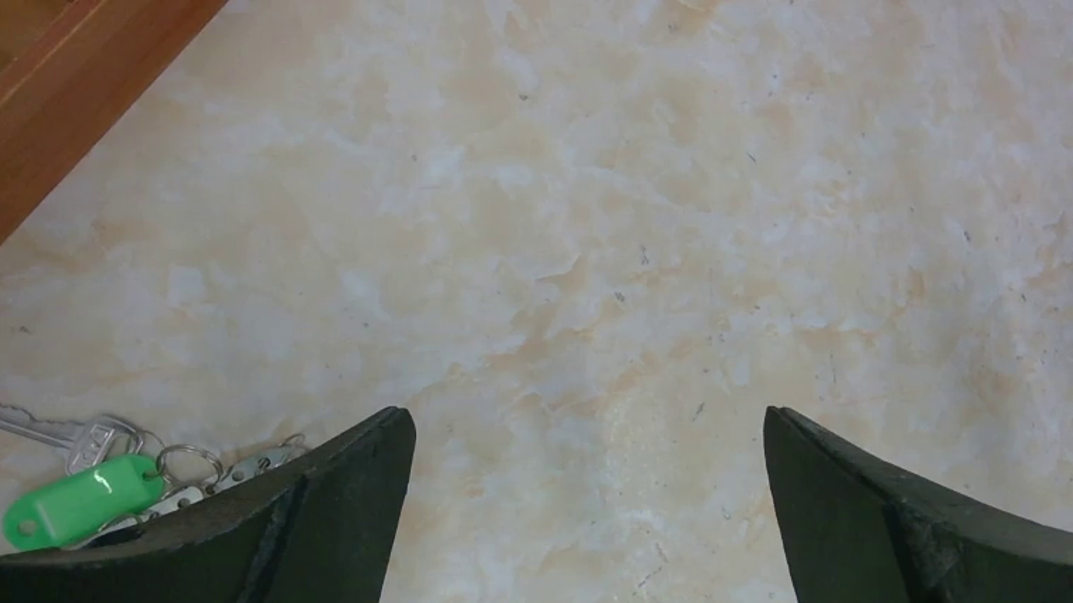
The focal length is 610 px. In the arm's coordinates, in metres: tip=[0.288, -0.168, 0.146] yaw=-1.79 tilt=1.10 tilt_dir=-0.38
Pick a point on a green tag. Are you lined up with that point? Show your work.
Green tag: pixel (58, 513)
Spot straight below the gripper: (495, 442)
Error right in the image ≈ -0.157 m
Error up in the image ≈ -0.028 m
Image right, in the arm's axes = (cos(yaw), sin(yaw)) = (cos(-1.79), sin(-1.79)) = (-0.217, -0.976)
Image up, in the arm's axes = (-sin(yaw), cos(yaw)) = (0.976, -0.217)
Move = error right · image right + error up · image up = -0.157 · (-0.217, -0.976) + (-0.028) · (0.976, -0.217) = (0.007, 0.159) m
New position = tip + move = (0.288, -0.168) + (0.007, 0.159) = (0.295, -0.009) m
Distance to move = √(0.007² + 0.159²) = 0.159 m
Lined up (within 0.02 m)? 0.159 ≥ 0.02, so no
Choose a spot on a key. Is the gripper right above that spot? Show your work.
Key: pixel (88, 438)
Spot straight below the gripper: (495, 442)
Error right in the image ≈ -0.153 m
Error up in the image ≈ -0.001 m
Image right, in the arm's axes = (cos(yaw), sin(yaw)) = (cos(-1.79), sin(-1.79)) = (-0.217, -0.976)
Image up, in the arm's axes = (-sin(yaw), cos(yaw)) = (0.976, -0.217)
Move = error right · image right + error up · image up = -0.153 · (-0.217, -0.976) + (-0.001) · (0.976, -0.217) = (0.032, 0.150) m
New position = tip + move = (0.288, -0.168) + (0.032, 0.150) = (0.320, -0.018) m
Distance to move = √(0.032² + 0.150²) = 0.153 m
Lined up (within 0.02 m)? 0.153 ≥ 0.02, so no
